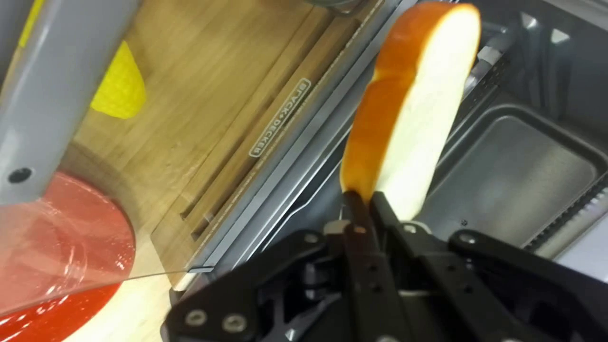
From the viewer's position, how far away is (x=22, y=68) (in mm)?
97

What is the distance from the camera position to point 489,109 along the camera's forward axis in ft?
1.34

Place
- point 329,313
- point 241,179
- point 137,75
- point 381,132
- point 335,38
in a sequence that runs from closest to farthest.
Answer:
1. point 329,313
2. point 381,132
3. point 137,75
4. point 335,38
5. point 241,179

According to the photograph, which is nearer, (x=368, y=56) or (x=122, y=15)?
(x=122, y=15)

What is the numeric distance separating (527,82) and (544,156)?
11.5 cm

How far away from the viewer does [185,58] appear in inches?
9.14

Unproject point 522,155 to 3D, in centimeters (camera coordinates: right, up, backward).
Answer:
(25.0, 1.9, -40.0)

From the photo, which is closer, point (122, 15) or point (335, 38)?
point (122, 15)

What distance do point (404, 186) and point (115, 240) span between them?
0.760ft

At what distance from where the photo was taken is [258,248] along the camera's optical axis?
29.2 cm

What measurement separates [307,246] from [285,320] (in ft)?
0.08

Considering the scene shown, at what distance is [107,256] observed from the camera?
11.45 inches

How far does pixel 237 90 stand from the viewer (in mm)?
273

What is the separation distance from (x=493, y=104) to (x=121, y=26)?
1.344 feet

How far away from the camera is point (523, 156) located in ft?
1.31

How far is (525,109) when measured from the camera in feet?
1.27

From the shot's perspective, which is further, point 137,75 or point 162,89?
point 162,89

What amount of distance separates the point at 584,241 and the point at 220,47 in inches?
10.64

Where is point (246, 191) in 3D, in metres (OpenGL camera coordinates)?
(-0.046, -0.015, -0.274)

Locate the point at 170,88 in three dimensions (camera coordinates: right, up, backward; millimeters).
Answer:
(-92, 58, -240)

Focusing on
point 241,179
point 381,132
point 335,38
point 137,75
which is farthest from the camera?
point 241,179

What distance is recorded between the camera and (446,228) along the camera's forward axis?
44.3 centimetres

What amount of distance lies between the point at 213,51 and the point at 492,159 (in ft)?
1.13
